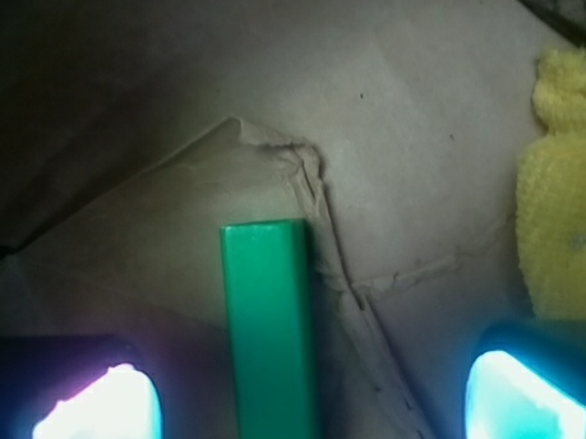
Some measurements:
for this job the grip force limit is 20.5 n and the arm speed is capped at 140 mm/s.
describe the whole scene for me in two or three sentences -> a green rectangular block lies on a wrinkled, brownish-grey surface that looks like paper. a fuzzy yellow item, maybe cloth, sits at the right edge. the two gripper fingertips show at the bottom corners with bright glare on them, and the upper left is quite dark.
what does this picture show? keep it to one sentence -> a close-up from a gripper camera of a green block on creased, paper-like material, with something yellow and textured off to the right.
How far back from the lens is pixel <37, 97>? -> Around 0.092 m.
In this image, is pixel <535, 192> over 0.038 m away from the camera? -> yes
Pixel <503, 130> is how far from the camera? -> It's 0.101 m away.
From where this photo was taken, how far away is the brown paper at <386, 95>? -> 0.105 m.
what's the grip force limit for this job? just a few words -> 20.5 n
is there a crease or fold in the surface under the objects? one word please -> yes
